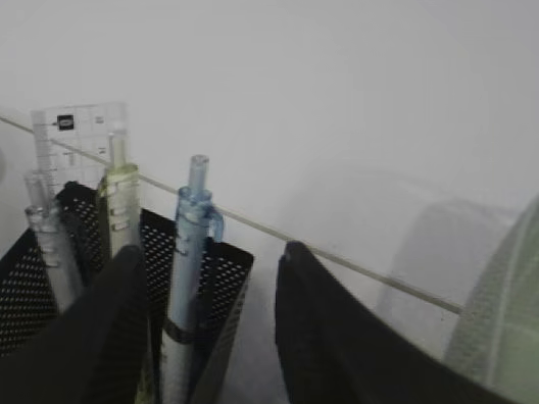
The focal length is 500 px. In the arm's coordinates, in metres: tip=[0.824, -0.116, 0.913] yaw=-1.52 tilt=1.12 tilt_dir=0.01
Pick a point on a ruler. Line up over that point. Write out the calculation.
Ruler: at (67, 132)
Where the gripper would land: (195, 339)
Offset right in the picture ≈ -0.043 m
Offset up in the picture ≈ 0.051 m
Picture right, in the arm's axes = (cos(yaw), sin(yaw)) = (cos(-1.52), sin(-1.52)) = (0.051, -0.999)
Picture up, in the arm's axes = (-sin(yaw), cos(yaw)) = (0.999, 0.051)
Move = offset right × picture right + offset up × picture up = -0.043 × (0.051, -0.999) + 0.051 × (0.999, 0.051) = (0.049, 0.046) m
Goal = tip + move = (0.824, -0.116) + (0.049, 0.046) = (0.873, -0.070) m
Length of the move = √(0.049² + 0.046²) = 0.067 m
Lined up to begin with (within 0.02 m)? 0.067 ≥ 0.02, so no
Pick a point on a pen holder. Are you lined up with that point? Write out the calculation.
Pen holder: at (11, 305)
Where the gripper would land: (195, 339)
Offset right in the picture ≈ -0.060 m
Offset up in the picture ≈ 0.010 m
Picture right, in the arm's axes = (cos(yaw), sin(yaw)) = (cos(-1.52), sin(-1.52)) = (0.051, -0.999)
Picture up, in the arm's axes = (-sin(yaw), cos(yaw)) = (0.999, 0.051)
Move = offset right × picture right + offset up × picture up = -0.060 × (0.051, -0.999) + 0.010 × (0.999, 0.051) = (0.007, 0.060) m
Goal = tip + move = (0.824, -0.116) + (0.007, 0.060) = (0.831, -0.056) m
Length of the move = √(0.007² + 0.060²) = 0.060 m
Lined up (within 0.02 m)? 0.060 ≥ 0.02, so no
